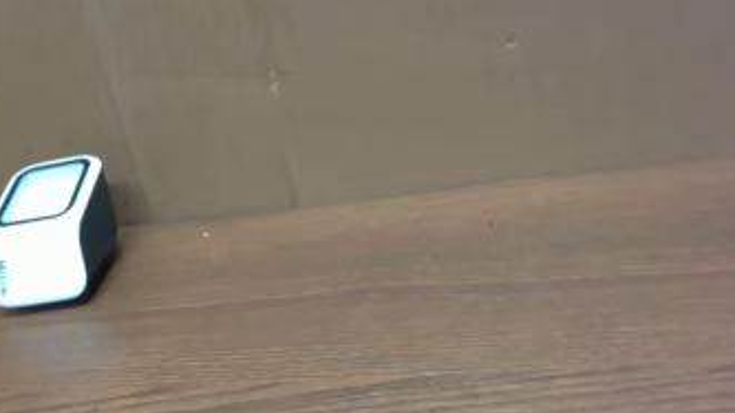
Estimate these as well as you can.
Q: How far away from the viewer does the spot at pixel (709,312) sit? Measure in inches.
A: 17.0
Q: Between the spot at pixel (709,312) and the spot at pixel (160,237), how far is it? Measure in inches.
A: 17.6
Q: Does the camera see the spot at pixel (160,237) at a greater distance than the spot at pixel (588,244)? (Y/N)
A: Y
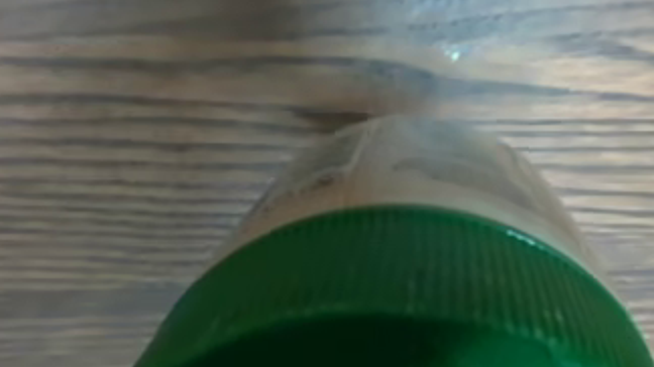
Q: How far away from the viewer does the spot at pixel (33,53) sit? Measure in inches.
A: 7.2
Q: Between the spot at pixel (237,271) and the spot at pixel (51,253), how far is it? Measure in inches.
A: 5.9
Q: Does the camera see the spot at pixel (237,271) at a greater distance than the spot at pixel (7,43)? (Y/N)
A: N
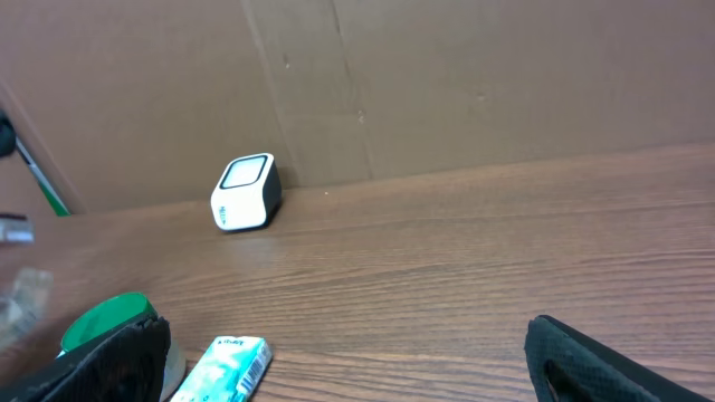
Q: How far away from the viewer does the spot at pixel (592,109) sit? Measure in inches.
A: 21.1
Q: Between the spot at pixel (592,109) and the spot at pixel (336,214), how far is it? Measure in inches.
A: 16.4
Q: Does the camera see the spot at pixel (167,165) at a greater distance than the spot at pixel (273,20)? (Y/N)
A: Y
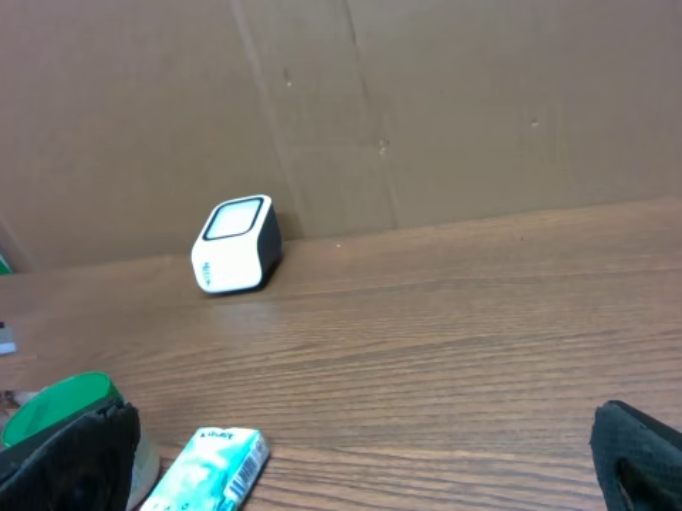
Q: How far away from the viewer does the spot at pixel (236,462) sit? Measure in inches.
A: 12.2
Q: Between the spot at pixel (24,20) and the spot at pixel (115,429), how far is it? Measure in inches.
A: 32.2
Q: Does the camera see the spot at pixel (233,169) at a greater distance than the spot at pixel (115,429)? (Y/N)
A: Y
